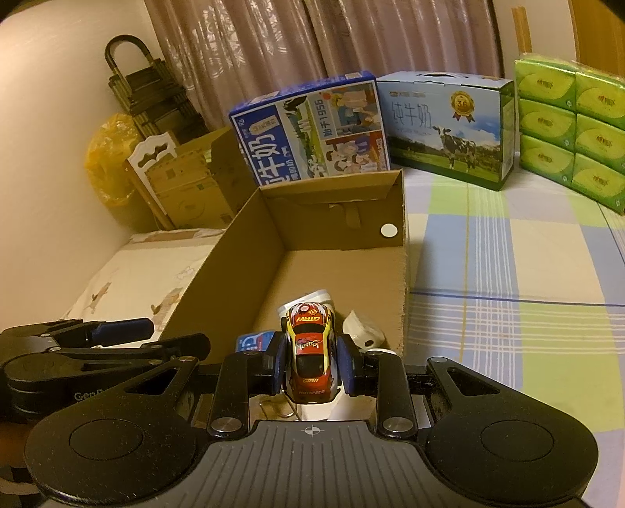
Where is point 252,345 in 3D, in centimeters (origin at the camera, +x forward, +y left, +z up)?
(33.2, 6.9, -8.9)

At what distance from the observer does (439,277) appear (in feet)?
1.219

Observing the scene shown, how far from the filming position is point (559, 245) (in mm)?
333

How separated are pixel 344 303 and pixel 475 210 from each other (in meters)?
0.290

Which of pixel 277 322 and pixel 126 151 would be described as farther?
pixel 126 151

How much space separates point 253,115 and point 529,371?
1.904 feet

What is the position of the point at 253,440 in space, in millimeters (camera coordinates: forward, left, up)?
(52, 12, -35)

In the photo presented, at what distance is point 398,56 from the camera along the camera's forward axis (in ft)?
3.565

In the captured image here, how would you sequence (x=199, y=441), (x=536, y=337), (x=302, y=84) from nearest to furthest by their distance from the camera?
(x=199, y=441) → (x=536, y=337) → (x=302, y=84)

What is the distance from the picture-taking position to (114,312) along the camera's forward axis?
1026 millimetres

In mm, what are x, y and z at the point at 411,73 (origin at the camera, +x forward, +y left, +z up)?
(497, -215, 420)

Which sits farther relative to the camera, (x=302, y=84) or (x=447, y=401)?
(x=302, y=84)

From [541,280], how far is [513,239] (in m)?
0.090

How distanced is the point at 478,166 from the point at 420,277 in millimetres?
272

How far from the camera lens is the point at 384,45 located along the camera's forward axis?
1.083 meters

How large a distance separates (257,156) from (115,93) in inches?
57.65

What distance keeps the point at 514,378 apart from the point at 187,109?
2.115 m

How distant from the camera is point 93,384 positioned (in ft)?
0.300

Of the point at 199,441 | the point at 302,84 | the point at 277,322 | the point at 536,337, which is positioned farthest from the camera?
the point at 302,84

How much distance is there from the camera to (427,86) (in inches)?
16.75

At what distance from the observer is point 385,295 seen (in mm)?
376

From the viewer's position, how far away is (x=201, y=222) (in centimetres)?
128.8
